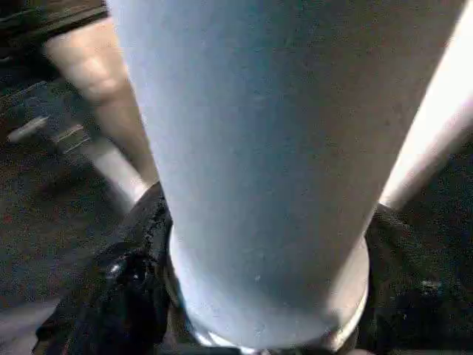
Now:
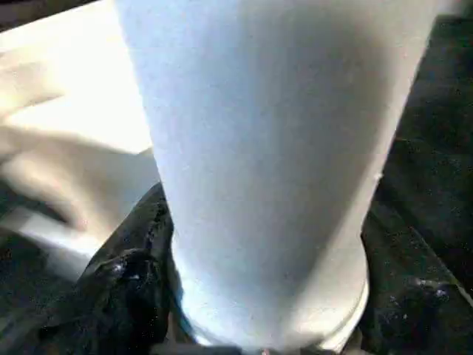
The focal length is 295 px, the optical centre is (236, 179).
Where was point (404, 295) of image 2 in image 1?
on the gripper
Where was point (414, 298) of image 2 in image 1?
on the gripper
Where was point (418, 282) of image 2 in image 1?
on the gripper
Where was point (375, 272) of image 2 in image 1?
on the gripper
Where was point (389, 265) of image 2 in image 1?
on the gripper
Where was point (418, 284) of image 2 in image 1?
on the gripper
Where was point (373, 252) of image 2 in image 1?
on the gripper
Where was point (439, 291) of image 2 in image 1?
on the gripper
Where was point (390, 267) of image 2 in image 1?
on the gripper
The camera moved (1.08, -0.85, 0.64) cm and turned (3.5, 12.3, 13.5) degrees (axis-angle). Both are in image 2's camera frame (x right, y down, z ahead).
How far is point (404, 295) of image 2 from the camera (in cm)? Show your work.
Same point in image 1: it moves with the camera, so can't triangulate
Estimated depth ≈ 6.4 cm
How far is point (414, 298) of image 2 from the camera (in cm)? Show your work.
Same point in image 1: it moves with the camera, so can't triangulate
Estimated depth ≈ 6.3 cm
